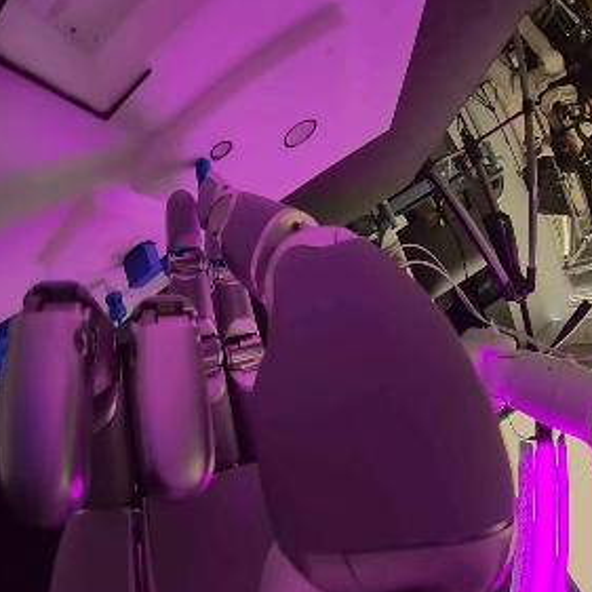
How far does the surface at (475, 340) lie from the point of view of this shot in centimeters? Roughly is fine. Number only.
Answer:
46
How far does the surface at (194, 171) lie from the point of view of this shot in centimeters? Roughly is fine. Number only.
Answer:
13
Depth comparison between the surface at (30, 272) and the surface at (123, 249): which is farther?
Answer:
surface at (123, 249)
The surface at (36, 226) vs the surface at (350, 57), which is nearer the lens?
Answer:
surface at (36, 226)
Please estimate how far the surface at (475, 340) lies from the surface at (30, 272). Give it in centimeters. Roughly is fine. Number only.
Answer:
59
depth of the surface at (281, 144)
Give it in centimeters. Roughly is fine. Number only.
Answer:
16
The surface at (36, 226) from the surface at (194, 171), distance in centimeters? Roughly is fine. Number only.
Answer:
8
